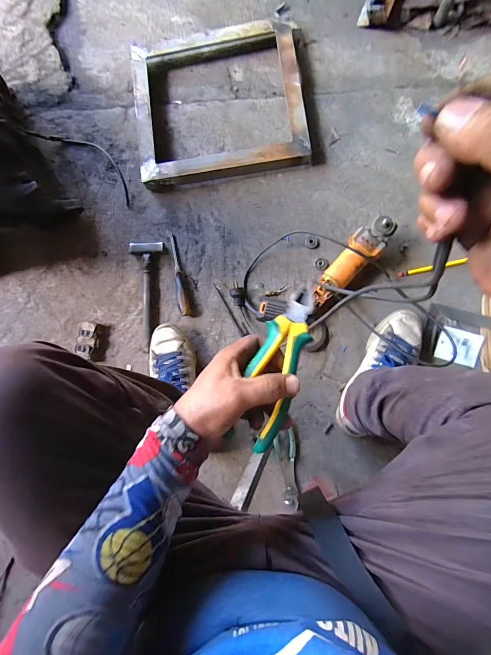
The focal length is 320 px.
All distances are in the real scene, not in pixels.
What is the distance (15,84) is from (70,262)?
1.720 feet

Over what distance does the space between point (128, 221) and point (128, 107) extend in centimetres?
31.2

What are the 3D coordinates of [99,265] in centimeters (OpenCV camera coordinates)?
(-36.0, -15.2, 77.7)

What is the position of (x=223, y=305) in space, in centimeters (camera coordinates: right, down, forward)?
(-5.3, -5.3, 74.5)

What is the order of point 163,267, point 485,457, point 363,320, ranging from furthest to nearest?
point 163,267 > point 363,320 > point 485,457

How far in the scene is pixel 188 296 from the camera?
742 millimetres

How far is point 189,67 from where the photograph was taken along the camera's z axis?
2.685 feet

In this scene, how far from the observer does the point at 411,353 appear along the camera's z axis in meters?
0.645

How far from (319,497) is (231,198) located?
2.150 feet

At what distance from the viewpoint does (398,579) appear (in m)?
0.284

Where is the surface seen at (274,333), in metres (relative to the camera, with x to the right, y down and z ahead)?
(0.030, 0.007, 0.328)

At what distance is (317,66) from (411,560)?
1.006 metres

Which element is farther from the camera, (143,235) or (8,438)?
(143,235)

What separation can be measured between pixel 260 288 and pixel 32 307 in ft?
1.837

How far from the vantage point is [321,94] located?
2.586 feet

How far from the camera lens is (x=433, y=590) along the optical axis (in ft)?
0.880

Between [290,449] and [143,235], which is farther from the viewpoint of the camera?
[143,235]

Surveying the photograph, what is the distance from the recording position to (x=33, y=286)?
786 millimetres

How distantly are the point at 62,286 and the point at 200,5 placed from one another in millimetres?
830

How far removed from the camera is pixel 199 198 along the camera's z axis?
30.51 inches

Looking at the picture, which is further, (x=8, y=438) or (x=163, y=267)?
(x=163, y=267)

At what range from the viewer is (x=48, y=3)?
34.11 inches

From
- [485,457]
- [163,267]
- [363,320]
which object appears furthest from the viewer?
[163,267]
